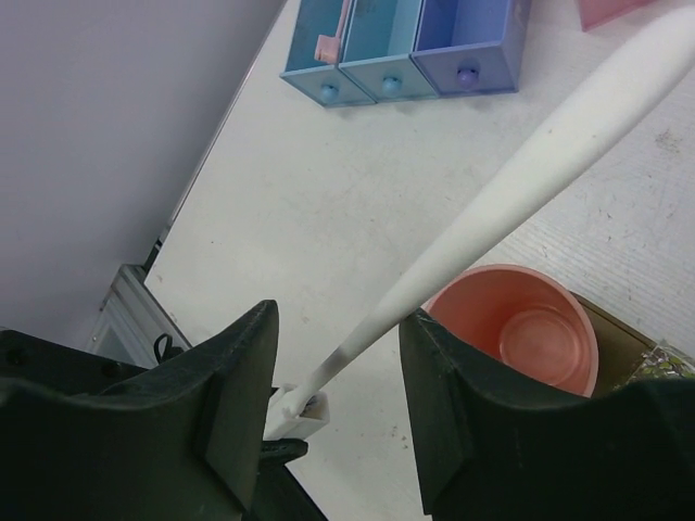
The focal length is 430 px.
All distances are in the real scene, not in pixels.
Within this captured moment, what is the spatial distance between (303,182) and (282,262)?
3.78 inches

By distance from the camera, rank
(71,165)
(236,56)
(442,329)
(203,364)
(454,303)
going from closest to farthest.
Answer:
(203,364) → (442,329) → (454,303) → (71,165) → (236,56)

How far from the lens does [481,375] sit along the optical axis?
0.083 meters

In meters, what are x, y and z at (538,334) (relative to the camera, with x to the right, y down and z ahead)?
(0.145, 0.057, 0.320)

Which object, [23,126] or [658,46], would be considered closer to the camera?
[658,46]

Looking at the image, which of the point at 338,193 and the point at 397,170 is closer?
the point at 397,170

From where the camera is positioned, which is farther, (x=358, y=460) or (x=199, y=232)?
(x=199, y=232)

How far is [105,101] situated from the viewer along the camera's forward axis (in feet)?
1.767

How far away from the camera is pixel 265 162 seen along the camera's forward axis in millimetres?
544

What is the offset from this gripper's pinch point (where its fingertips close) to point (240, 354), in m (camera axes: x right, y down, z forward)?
(-0.021, 0.003, -0.051)

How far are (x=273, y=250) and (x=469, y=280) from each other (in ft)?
1.060

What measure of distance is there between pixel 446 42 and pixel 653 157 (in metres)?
0.210

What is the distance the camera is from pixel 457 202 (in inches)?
15.57

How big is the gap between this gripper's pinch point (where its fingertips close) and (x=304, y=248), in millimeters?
342

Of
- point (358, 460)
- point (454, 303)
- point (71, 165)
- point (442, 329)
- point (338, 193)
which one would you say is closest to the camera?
point (442, 329)

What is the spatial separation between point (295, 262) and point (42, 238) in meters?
0.364

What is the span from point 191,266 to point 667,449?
1.994 ft

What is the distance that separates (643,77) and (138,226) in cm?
70.1

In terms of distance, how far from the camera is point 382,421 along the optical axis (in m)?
0.402

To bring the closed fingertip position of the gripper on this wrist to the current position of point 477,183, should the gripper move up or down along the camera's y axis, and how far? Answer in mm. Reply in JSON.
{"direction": "up", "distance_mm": 87}

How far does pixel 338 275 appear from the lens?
0.456m

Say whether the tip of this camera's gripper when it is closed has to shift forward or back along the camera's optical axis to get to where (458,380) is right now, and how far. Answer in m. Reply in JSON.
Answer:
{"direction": "back", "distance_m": 0.068}

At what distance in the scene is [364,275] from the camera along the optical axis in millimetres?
438

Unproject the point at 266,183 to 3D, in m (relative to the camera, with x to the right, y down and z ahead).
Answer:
(-0.099, -0.094, 0.537)

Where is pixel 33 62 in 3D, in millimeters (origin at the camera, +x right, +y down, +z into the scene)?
(-346, -218, 468)

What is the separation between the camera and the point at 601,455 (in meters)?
0.041

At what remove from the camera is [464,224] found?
9.3 cm
